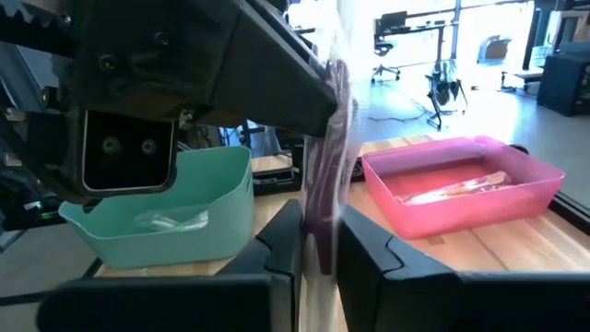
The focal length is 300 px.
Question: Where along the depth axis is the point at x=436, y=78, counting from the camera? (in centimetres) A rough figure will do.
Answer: 327 centimetres

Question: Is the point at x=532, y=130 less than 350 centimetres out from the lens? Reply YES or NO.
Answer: YES

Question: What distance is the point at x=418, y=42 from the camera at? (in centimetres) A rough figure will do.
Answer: 402 centimetres

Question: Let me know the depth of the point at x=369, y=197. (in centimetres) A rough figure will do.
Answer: 56 centimetres

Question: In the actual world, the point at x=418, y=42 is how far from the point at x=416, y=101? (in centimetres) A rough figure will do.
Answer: 93 centimetres

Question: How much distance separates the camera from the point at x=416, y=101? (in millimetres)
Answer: 3711 millimetres

